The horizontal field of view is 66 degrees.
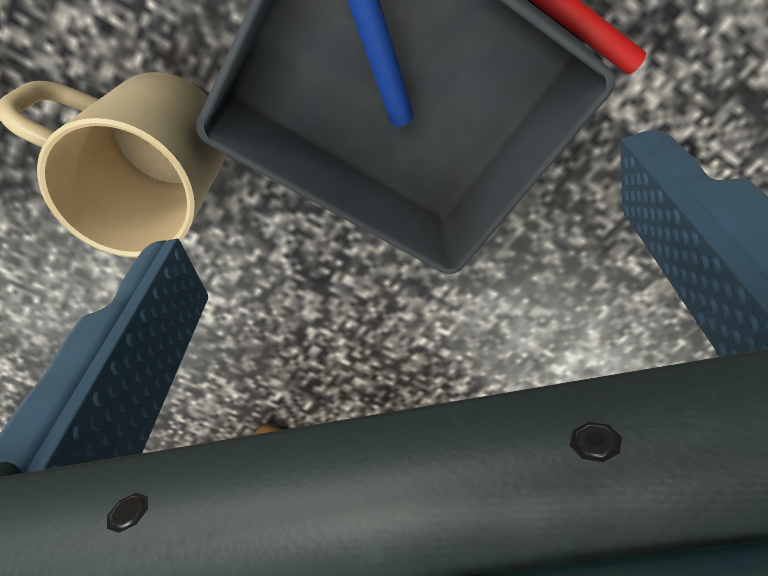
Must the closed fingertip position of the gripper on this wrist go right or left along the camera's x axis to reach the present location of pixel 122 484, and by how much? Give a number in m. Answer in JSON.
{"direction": "left", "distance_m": 0.033}

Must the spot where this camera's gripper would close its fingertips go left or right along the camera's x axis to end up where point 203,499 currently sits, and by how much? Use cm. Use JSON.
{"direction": "left", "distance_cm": 2.3}

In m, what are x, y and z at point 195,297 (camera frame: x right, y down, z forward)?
(-0.049, 0.002, 0.156)

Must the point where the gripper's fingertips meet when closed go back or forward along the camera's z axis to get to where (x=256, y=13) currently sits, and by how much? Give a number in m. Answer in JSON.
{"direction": "forward", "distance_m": 0.141}

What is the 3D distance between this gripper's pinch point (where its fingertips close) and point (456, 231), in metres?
0.257

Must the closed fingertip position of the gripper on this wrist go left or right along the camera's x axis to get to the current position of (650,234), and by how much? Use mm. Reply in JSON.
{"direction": "right", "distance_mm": 54}

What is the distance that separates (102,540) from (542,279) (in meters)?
0.439

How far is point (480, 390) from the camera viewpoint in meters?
0.544

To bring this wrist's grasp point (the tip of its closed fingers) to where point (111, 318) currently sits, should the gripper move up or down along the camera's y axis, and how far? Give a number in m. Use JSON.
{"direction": "down", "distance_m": 0.023}

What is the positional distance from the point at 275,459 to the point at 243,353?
1.542 feet

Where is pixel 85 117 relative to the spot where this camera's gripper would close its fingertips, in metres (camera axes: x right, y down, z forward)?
(-0.157, -0.071, 0.154)

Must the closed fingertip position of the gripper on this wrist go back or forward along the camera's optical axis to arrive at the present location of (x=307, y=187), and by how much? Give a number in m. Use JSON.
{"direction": "forward", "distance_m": 0.200}

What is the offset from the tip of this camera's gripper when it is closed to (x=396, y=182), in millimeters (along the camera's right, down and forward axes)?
(6, -58, 268)

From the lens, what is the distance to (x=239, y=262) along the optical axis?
1.530 feet

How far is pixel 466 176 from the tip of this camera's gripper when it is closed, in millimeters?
277

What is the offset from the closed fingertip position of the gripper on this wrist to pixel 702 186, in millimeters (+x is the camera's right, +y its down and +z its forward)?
(56, -3, -41)

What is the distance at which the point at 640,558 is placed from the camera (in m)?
0.049

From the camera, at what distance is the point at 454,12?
356mm

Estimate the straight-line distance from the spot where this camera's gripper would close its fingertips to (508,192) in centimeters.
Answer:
22.3

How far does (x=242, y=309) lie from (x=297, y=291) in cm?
5.1
